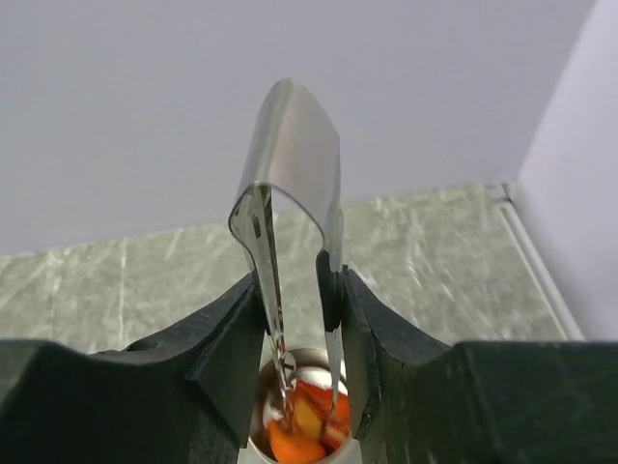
[INFO] range to the surface at column 77, row 303: 53.3 cm
[INFO] deeper of the surface at column 603, row 159 and the surface at column 537, row 288: the surface at column 537, row 288
[INFO] camera range to the surface at column 48, row 249: 59.9 cm
[INFO] the surface at column 602, row 301 or the surface at column 258, row 419 farther away: the surface at column 602, row 301
